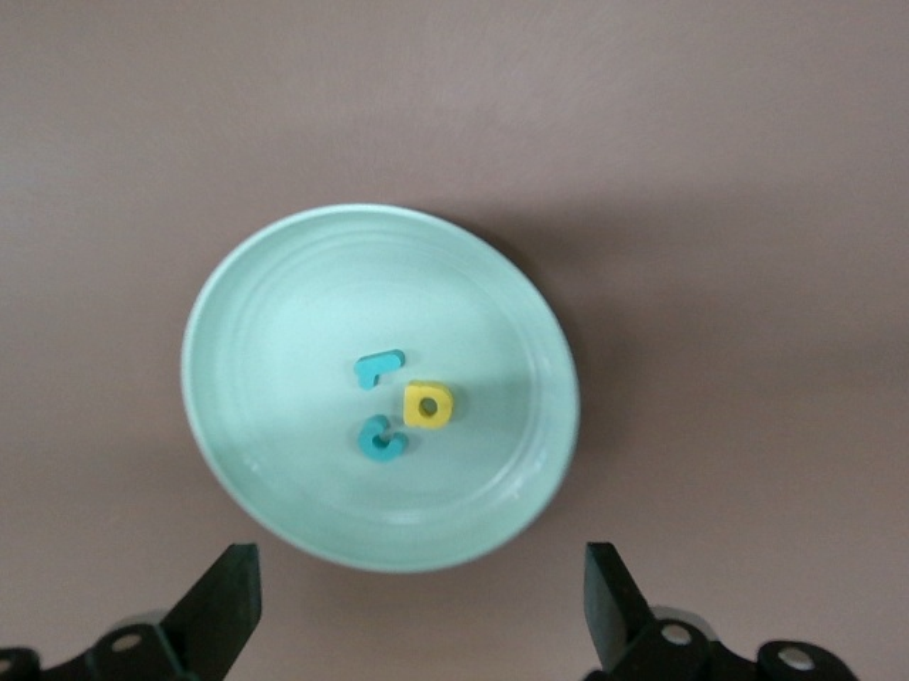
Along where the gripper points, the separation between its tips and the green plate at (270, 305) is 117mm.
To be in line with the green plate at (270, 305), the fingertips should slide 84mm left.
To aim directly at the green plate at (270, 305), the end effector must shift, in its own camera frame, up.
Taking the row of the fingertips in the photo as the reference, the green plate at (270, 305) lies above it.
